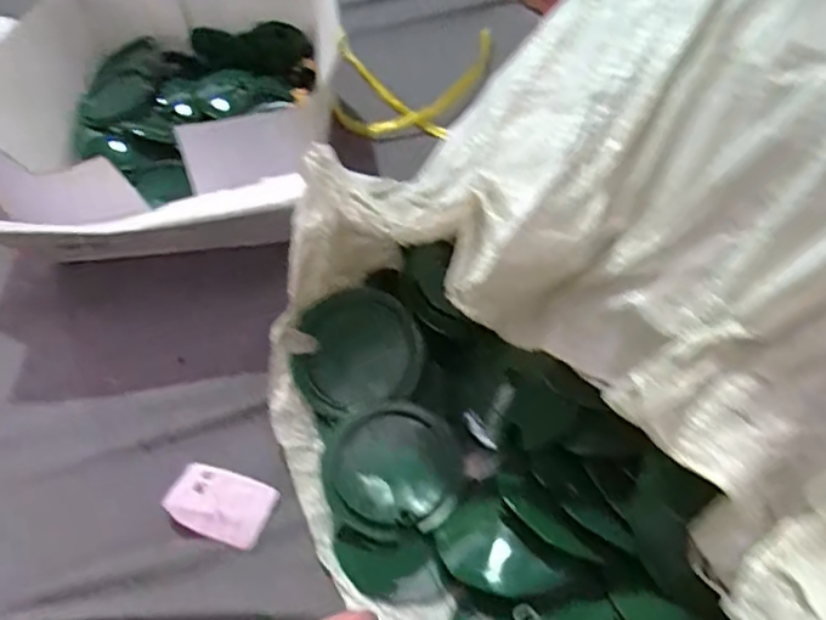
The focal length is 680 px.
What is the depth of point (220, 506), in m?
0.362
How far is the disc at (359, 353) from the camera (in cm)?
39.7
